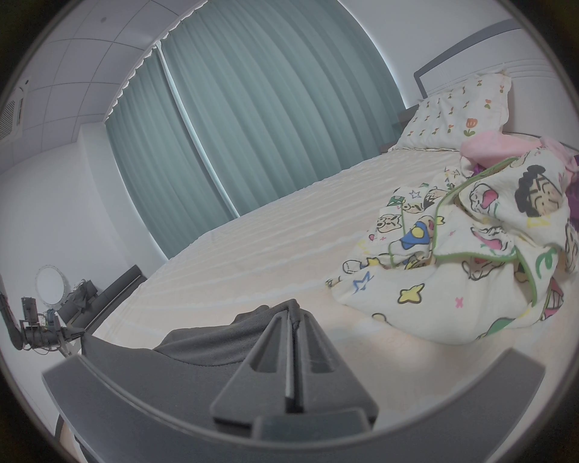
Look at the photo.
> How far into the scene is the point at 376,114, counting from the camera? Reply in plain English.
It's roughly 38.8 inches from the lens.
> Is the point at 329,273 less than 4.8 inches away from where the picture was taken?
no
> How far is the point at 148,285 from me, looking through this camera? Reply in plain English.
Looks like 25.5 inches.
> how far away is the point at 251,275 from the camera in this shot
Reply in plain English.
Roughly 11.4 inches from the viewpoint.
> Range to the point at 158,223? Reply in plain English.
68.3 inches, roughly.
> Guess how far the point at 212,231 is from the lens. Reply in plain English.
That's 46.7 inches.
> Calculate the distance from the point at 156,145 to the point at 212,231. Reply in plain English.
Roughly 50.5 inches.
